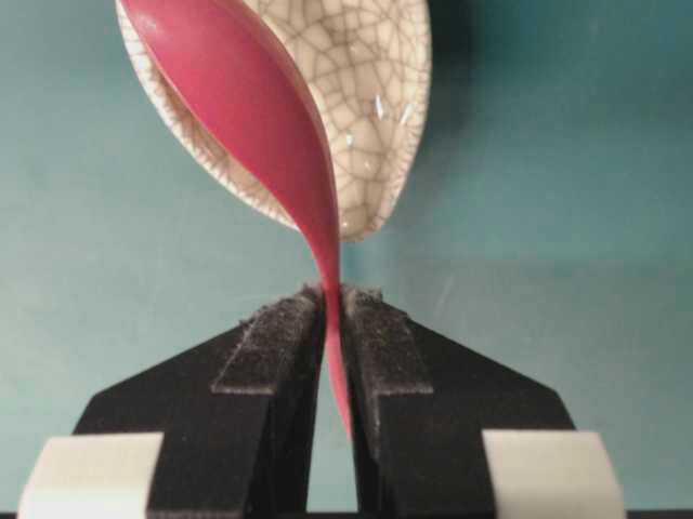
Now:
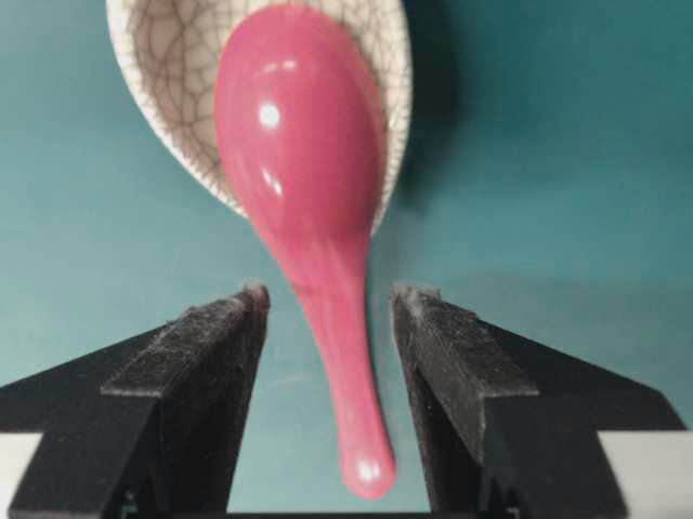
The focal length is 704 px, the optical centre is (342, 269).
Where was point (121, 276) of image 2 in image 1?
[117, 249]
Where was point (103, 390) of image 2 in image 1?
on the gripper
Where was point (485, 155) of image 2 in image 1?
[496, 140]
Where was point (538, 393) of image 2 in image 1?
on the gripper
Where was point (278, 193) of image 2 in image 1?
moved
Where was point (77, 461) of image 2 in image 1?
on the gripper
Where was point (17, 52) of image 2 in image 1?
out of view
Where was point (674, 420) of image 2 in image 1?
on the gripper
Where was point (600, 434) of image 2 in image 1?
on the gripper
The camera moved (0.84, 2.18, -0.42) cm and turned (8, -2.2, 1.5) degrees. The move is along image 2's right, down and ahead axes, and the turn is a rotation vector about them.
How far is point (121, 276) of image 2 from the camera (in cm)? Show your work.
Same point in image 1: (117, 249)
Lens distortion: small
Corrected for the turn = (117, 249) rotated by (-8, 2.2, -1.5) degrees = (146, 353)
Shift in y = 353 − 276 = 77 px
Pixels from centre = 353 − 269 = 84 px
Depth = (focal length × move down − pixels from centre × move ahead) ÷ shift = (704 × 2.18 − 84 × (-0.42)) ÷ 77 = (1534.72 − (-35.28)) ÷ 77 = 1570 ÷ 77 = 20.4 cm
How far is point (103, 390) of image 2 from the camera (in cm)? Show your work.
Same point in image 1: it moves with the camera, so can't triangulate
Estimated depth ≈ 9.3 cm
